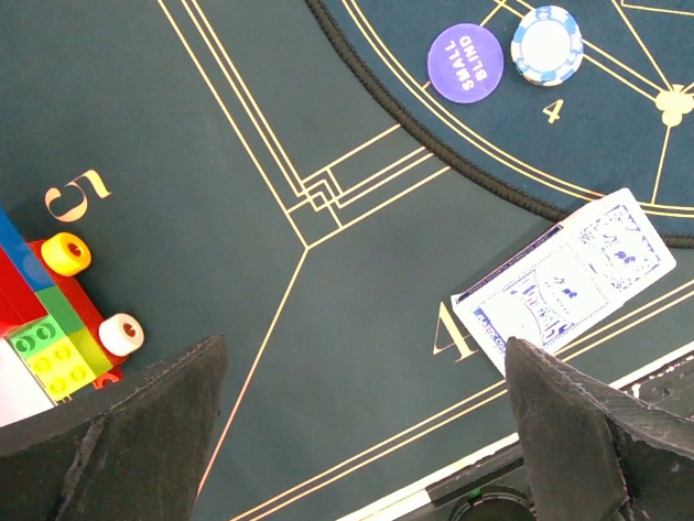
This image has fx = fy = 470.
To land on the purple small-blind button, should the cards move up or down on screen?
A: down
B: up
B
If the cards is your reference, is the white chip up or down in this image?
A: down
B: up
B
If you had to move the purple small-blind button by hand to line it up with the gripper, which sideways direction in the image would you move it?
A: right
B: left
B
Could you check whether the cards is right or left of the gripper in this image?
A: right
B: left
A
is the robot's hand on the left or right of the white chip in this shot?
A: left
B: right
A
